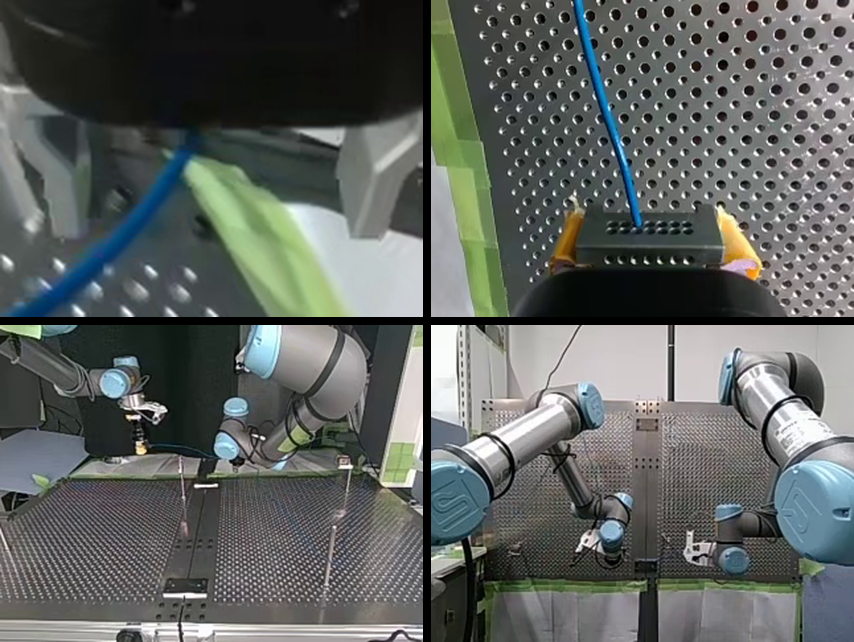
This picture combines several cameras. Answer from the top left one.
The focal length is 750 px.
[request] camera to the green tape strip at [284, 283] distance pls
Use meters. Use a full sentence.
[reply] The camera is separated from the green tape strip at [284, 283] by 0.32 meters.
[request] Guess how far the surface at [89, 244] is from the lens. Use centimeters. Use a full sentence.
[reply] In camera coordinates, the surface at [89, 244] has a depth of 27 centimeters.
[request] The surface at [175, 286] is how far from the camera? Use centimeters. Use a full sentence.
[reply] The surface at [175, 286] sits 28 centimeters from the camera.
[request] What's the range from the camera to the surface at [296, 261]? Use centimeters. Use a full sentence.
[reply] The surface at [296, 261] appears at a camera distance of 34 centimeters.
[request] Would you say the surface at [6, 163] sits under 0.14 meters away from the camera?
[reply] No.
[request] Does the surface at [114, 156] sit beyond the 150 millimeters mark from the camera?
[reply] Yes.
